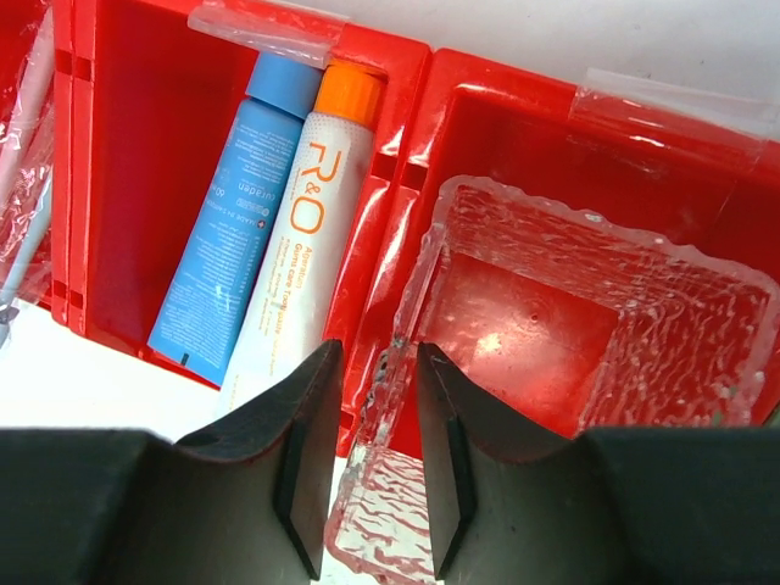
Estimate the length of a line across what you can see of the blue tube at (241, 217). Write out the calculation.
True size ≈ 3.1 cm
Opposite edges: (204, 205), (271, 228)
Apparent size = sqrt((271 - 204)^2 + (228 - 205)^2) = 71 px
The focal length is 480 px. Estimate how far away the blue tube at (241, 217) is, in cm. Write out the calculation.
Depth = focal length * true size / apparent size = 480 * 3.1 / 71 = 21.0 cm
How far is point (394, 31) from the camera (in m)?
0.203
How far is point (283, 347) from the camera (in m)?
0.209
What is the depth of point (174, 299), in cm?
22.6
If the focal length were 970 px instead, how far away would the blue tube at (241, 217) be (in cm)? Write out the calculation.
Depth = focal length * true size / apparent size = 970 * 3.1 / 71 = 42.4 cm
